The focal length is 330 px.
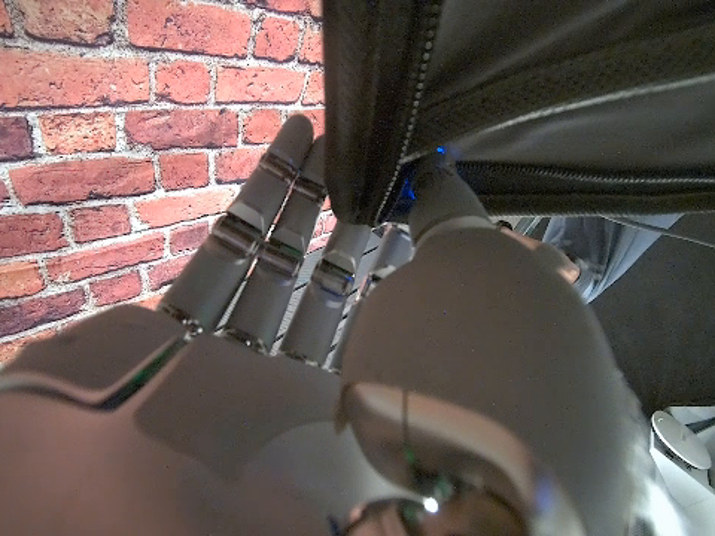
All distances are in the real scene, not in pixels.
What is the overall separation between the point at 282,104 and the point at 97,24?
31.1 cm

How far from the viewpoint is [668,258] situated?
1.637 m

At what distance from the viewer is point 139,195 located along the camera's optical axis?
530 millimetres

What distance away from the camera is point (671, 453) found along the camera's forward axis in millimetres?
1670

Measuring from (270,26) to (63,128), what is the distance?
0.338m

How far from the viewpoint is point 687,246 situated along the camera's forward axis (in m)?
1.592

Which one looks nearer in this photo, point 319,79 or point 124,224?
point 124,224

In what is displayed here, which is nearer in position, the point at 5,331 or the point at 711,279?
the point at 5,331

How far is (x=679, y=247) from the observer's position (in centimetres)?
160.6

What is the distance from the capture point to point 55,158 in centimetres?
42.6

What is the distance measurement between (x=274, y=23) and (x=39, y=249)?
49.6 cm

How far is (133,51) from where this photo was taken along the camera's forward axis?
0.419 m

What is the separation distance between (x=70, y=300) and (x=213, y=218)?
0.283 meters

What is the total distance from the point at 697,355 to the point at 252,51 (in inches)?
86.70

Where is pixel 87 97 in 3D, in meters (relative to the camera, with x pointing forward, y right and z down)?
(0.410, -0.357, -0.208)

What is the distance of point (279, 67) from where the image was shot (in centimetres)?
59.1

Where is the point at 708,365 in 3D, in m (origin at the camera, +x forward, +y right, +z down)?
(1.687, 1.600, 0.419)

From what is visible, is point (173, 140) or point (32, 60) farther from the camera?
point (173, 140)

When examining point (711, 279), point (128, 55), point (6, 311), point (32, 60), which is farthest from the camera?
point (711, 279)

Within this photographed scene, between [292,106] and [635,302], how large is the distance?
189.6cm

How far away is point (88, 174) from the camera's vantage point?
1.522ft

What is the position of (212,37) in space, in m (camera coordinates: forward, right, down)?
(0.481, -0.217, -0.315)

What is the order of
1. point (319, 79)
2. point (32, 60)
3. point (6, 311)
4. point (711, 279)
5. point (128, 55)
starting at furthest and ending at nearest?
1. point (711, 279)
2. point (319, 79)
3. point (6, 311)
4. point (128, 55)
5. point (32, 60)
